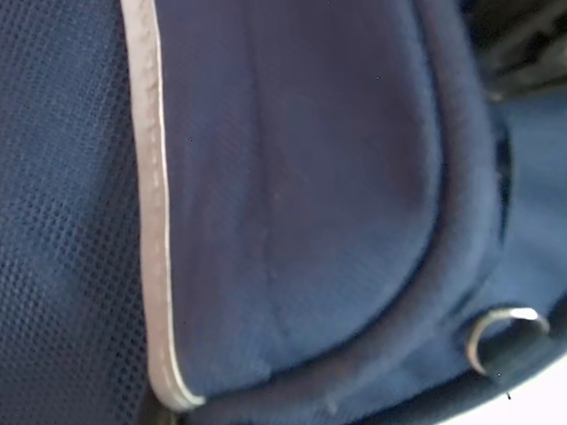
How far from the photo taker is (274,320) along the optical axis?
9.0 centimetres

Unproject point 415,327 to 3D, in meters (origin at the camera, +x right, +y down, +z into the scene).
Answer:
(0.019, 0.016, 0.088)

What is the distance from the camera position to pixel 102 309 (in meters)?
0.11

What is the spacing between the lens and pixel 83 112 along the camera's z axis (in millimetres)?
97

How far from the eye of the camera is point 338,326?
0.09 meters

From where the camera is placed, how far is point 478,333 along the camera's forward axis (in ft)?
0.33

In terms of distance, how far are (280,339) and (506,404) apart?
0.20 meters

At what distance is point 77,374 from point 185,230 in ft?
0.15

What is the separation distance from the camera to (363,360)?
0.296ft

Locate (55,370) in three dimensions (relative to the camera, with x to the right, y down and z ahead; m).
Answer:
(-0.052, 0.034, 0.113)

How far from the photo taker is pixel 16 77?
98 mm

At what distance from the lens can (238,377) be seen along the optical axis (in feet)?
0.30

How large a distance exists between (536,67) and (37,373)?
0.11 metres

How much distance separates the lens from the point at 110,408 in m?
0.11

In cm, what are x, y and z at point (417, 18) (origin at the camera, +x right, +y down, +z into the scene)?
(1.8, -2.6, 7.3)
